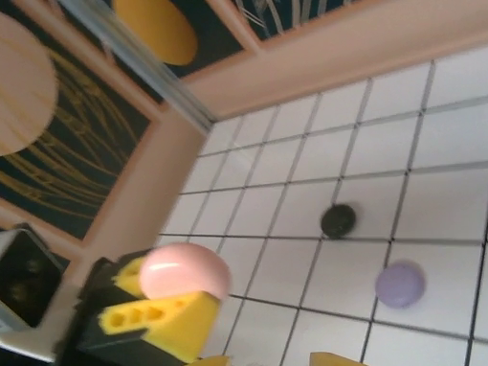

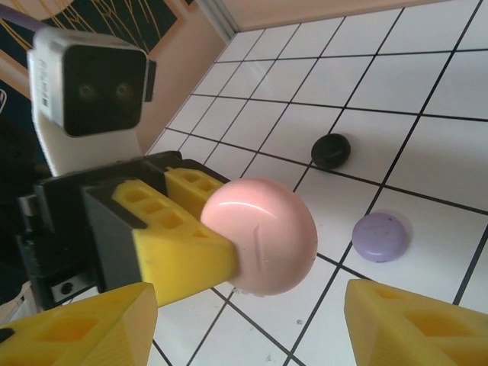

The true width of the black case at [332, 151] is 48 mm.
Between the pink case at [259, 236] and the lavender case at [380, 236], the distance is 213 mm.
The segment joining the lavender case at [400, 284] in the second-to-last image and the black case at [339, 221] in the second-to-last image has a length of 128 mm.
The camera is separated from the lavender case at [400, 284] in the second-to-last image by 394 mm.
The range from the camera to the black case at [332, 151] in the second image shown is 368 mm.
